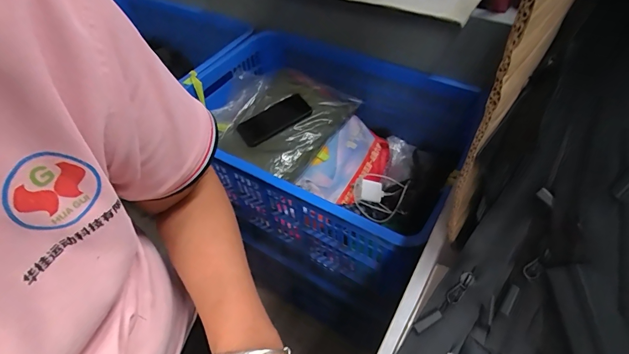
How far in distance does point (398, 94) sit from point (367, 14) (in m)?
0.21

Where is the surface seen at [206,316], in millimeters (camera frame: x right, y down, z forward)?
(-92, 119, 309)

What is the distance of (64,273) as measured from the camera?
8.63 inches

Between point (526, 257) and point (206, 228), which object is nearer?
point (526, 257)

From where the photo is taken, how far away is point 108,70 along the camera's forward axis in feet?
0.70

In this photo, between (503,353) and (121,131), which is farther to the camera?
(503,353)

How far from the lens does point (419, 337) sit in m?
0.29

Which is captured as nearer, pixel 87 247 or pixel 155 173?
pixel 87 247

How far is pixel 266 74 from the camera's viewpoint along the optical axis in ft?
3.12

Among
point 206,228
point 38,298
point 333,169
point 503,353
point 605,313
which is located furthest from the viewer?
point 333,169

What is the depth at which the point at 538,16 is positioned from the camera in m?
0.20

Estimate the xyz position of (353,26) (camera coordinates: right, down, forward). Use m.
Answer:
(0.081, -0.318, 0.767)

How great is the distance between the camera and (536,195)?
0.901 ft

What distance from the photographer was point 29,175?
0.633 ft

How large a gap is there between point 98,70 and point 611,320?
1.124 ft

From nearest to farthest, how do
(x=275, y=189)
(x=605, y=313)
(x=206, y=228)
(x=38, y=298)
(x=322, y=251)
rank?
(x=38, y=298)
(x=605, y=313)
(x=206, y=228)
(x=275, y=189)
(x=322, y=251)

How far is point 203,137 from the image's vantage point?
33.0 cm

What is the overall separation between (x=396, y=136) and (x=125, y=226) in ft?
2.43

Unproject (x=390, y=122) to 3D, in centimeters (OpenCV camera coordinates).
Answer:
(18.8, -13.3, 89.5)

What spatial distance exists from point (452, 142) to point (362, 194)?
0.816ft

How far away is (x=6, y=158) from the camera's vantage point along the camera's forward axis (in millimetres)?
183

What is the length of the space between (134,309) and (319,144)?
58.3 cm

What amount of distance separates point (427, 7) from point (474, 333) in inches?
21.92
